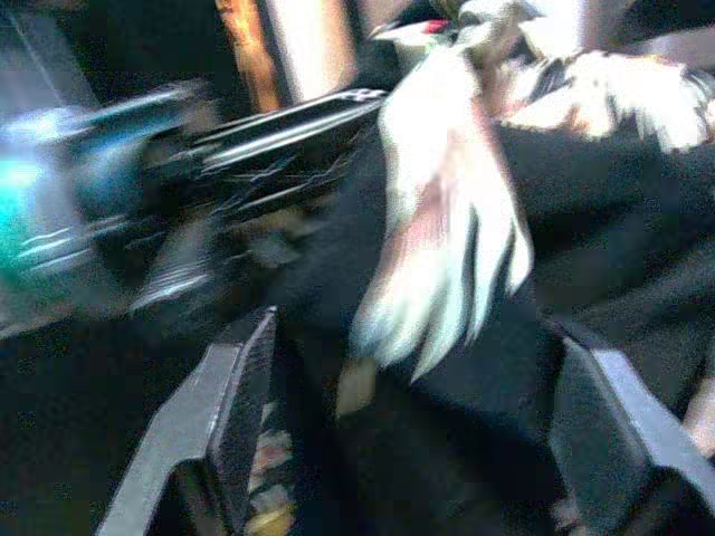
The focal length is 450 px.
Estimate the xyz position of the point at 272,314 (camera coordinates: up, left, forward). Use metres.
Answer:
(-0.012, 0.020, 0.104)

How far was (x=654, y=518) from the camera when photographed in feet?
0.227

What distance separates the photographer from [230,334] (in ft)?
0.304

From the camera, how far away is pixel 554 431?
94 mm

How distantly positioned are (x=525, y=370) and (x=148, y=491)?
7.6 centimetres

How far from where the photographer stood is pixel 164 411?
0.243ft

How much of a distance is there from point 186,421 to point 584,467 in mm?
71

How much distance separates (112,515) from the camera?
0.061 m

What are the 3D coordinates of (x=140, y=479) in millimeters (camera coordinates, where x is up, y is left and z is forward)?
(-31, 31, 63)

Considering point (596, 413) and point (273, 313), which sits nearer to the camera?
point (596, 413)

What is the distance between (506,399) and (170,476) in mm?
70

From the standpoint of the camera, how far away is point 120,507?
2.40 inches

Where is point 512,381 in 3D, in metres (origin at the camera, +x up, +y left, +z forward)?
(-0.027, -0.034, 0.101)

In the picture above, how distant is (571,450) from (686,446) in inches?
0.91

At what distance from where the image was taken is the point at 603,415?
78 mm

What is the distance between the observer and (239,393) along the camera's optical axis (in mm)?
80

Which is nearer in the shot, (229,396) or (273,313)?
(229,396)

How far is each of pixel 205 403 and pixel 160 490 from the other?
0.015 metres

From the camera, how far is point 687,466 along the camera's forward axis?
0.215 ft
